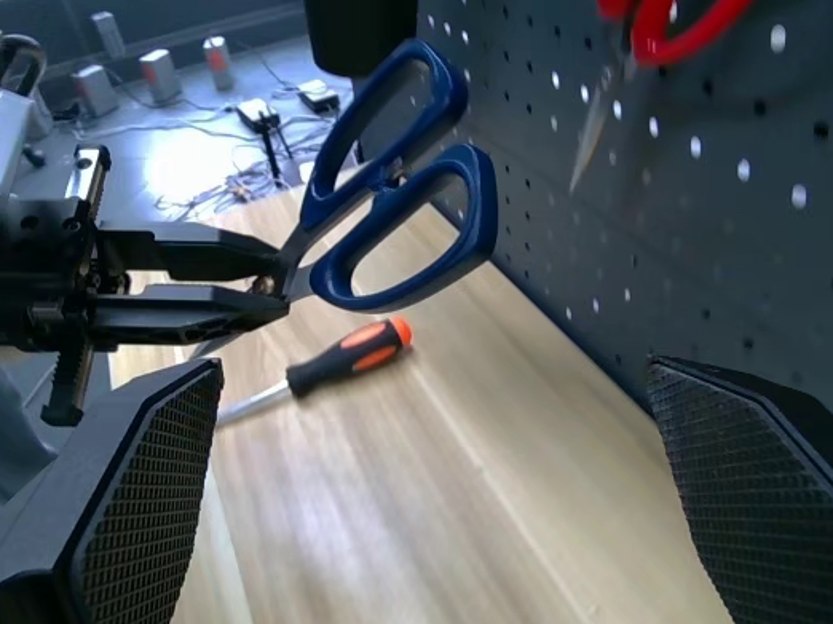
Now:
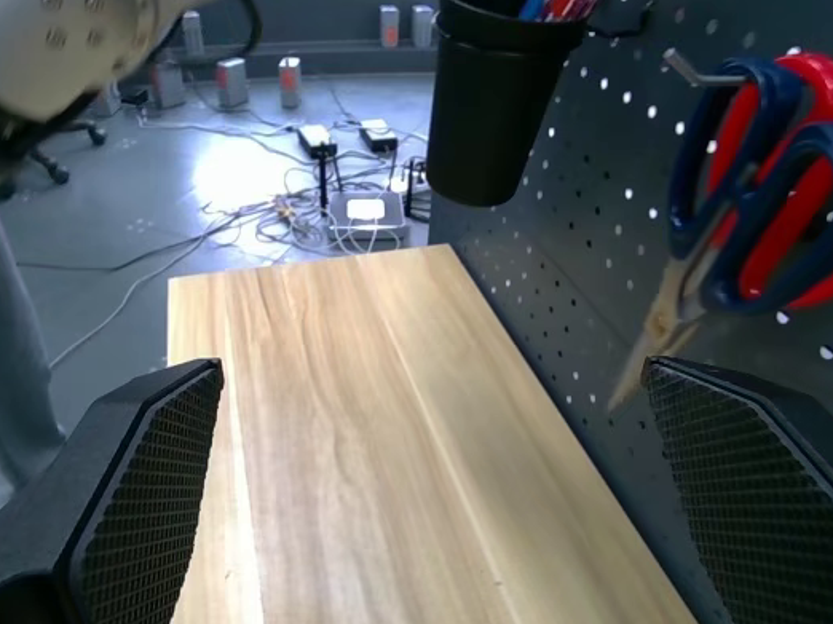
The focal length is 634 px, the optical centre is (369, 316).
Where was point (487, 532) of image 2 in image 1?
[461, 420]
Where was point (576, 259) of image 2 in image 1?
[500, 119]
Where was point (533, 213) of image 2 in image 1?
hidden
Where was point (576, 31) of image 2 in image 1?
out of view
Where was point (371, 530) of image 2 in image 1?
[338, 445]
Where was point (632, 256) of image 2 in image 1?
[550, 90]
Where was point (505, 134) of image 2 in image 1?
out of view
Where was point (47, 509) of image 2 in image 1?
on the gripper
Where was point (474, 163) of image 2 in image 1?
[360, 28]
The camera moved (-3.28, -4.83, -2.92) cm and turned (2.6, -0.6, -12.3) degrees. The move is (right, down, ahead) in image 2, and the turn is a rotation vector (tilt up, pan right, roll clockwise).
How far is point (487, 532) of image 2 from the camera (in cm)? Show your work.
Match in image 1: (461, 420)
Lens distortion: small
With the camera's turn undone = (461, 420) rotated by (-2.6, 0.6, 12.3) degrees = (441, 468)
Shift in y = 468 - 532 = -64 px
Pixels from centre = 468 - 316 = 152 px
Depth = (focal length * move down - pixels from centre * move ahead) / shift = (634 * (-4.83) - 152 * (-2.92)) / (-64) = (-3062.22 - (-443.84)) / (-64) = -2618.38 / (-64) = 40.9 cm
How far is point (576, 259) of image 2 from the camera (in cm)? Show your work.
Match in image 1: (500, 119)
Lens distortion: small
With the camera's turn undone = (500, 119) rotated by (-2.6, 0.6, 12.3) degrees = (541, 182)
Shift in y = 182 - 259 = -77 px
Pixels from centre = 182 - 316 = -134 px
Depth = (focal length * move down - pixels from centre * move ahead) / shift = (634 * (-4.83) - (-134) * (-2.92)) / (-77) = (-3062.22 - 391.28) / (-77) = -3453.5 / (-77) = 44.9 cm
